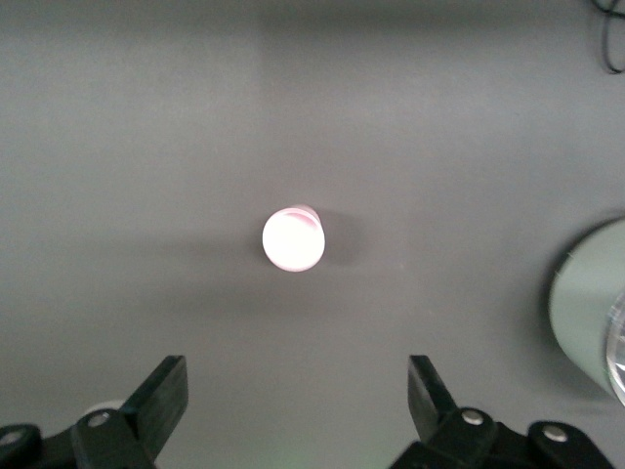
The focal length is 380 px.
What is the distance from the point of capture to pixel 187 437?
2.087ft

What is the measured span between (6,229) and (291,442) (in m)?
0.557

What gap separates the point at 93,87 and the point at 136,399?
0.526 m

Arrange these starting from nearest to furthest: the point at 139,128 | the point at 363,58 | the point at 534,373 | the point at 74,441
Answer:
the point at 74,441 → the point at 363,58 → the point at 139,128 → the point at 534,373

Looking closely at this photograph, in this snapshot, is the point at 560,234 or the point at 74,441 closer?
the point at 74,441

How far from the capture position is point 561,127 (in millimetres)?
490

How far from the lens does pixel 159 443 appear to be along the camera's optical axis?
4.94 inches

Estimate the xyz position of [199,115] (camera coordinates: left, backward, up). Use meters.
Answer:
(0.156, -0.511, 0.163)

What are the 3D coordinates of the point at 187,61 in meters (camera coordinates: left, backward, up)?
(0.168, -0.495, 0.231)

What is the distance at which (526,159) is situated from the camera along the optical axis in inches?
19.76

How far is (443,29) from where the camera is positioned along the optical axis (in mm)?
471

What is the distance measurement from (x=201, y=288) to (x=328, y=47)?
1.256 ft

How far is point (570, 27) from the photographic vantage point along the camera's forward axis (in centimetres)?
46.3

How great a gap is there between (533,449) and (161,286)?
559 mm

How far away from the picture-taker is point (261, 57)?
19.28 inches

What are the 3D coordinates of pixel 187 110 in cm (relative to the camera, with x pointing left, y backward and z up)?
(17.4, -51.0, 17.0)

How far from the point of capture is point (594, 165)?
0.499m

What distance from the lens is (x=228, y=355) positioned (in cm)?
59.4

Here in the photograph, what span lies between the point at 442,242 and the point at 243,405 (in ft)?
1.337

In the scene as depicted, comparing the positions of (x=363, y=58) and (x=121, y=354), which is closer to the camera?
(x=363, y=58)

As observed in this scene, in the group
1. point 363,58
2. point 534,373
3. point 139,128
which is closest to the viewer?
point 363,58

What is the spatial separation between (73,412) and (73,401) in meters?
0.024
